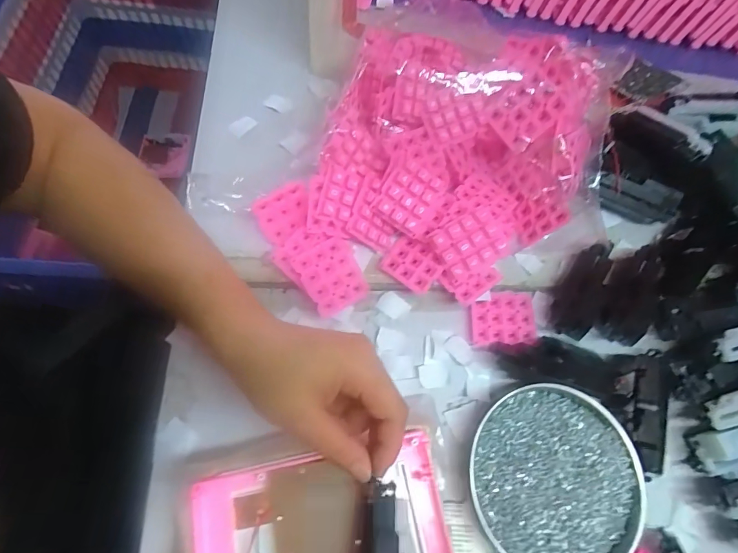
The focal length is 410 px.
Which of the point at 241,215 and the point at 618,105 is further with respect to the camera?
the point at 618,105

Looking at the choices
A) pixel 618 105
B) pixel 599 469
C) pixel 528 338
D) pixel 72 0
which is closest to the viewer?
pixel 599 469

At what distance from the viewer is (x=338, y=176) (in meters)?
0.356

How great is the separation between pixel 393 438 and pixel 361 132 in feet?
0.869

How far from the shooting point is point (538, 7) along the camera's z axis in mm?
510

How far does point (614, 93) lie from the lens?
0.461 metres

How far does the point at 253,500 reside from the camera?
280 mm

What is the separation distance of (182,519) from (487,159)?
1.295 ft

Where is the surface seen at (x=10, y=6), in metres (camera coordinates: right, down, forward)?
(-0.778, -0.586, 0.889)

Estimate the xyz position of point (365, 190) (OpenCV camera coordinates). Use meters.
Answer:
(-0.003, -0.077, 0.366)

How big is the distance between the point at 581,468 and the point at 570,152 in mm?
260

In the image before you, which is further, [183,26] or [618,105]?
[183,26]

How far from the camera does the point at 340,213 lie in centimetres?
36.0

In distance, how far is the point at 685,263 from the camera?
39.7cm

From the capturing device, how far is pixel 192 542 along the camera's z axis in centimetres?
26.6

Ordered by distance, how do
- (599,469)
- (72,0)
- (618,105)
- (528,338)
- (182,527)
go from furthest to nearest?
1. (72,0)
2. (618,105)
3. (528,338)
4. (599,469)
5. (182,527)

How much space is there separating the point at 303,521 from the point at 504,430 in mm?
169

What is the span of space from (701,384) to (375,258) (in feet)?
0.982

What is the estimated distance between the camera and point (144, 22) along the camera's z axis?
1065mm

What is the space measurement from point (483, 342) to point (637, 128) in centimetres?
28.1

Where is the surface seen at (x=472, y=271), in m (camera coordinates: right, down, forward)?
(0.090, -0.004, 0.358)

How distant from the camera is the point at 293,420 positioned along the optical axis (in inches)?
9.74

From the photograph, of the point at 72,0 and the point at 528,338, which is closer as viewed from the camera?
the point at 528,338
